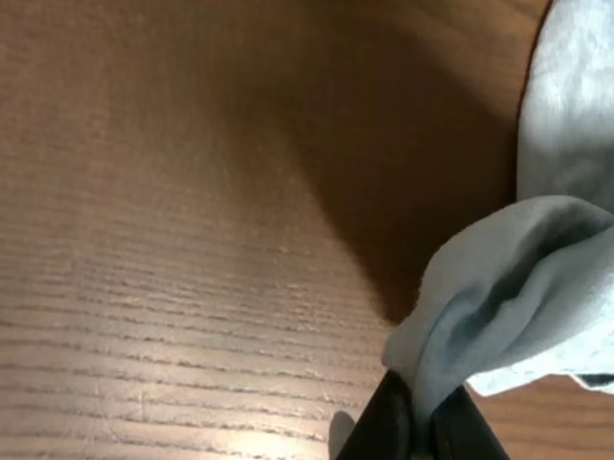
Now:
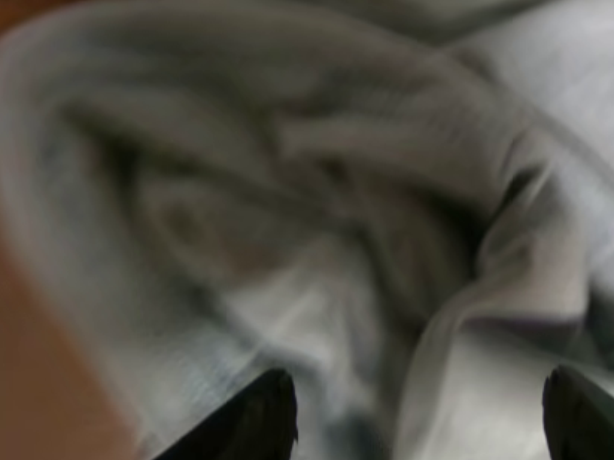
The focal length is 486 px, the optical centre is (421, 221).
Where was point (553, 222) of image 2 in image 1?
out of view
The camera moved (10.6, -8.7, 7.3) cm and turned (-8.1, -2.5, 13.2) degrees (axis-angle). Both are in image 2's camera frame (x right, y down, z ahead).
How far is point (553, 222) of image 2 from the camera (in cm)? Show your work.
Same point in image 1: out of view, so can't triangulate
Depth ≈ 13.8 cm
